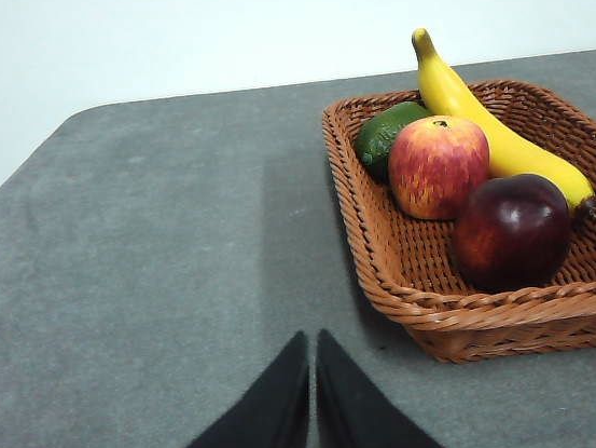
**How much farther than pixel x=124, y=446 is pixel x=287, y=36 from the camera? Answer in mm. Tell me briefly.**
Behind pixel x=124, y=446, at a greater camera distance, sits pixel x=287, y=36, by 437 mm.

**How much farther than pixel x=528, y=148 is pixel x=60, y=193 from the camera? Answer in mm. Tell me briefly.**
Behind pixel x=528, y=148, at a greater camera distance, sits pixel x=60, y=193, by 135 mm.

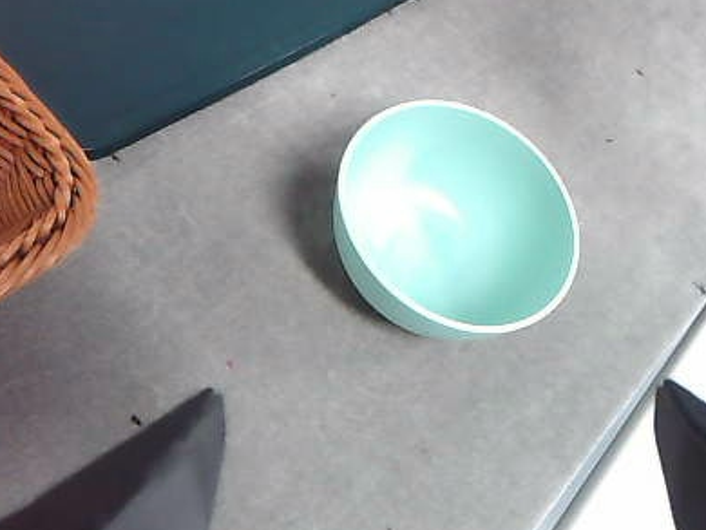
**How much farther than pixel x=49, y=210 is pixel x=511, y=471 from the camera? Answer in mm. Tell me briefly.**
Behind pixel x=49, y=210, at a greater camera distance, sits pixel x=511, y=471, by 84 mm.

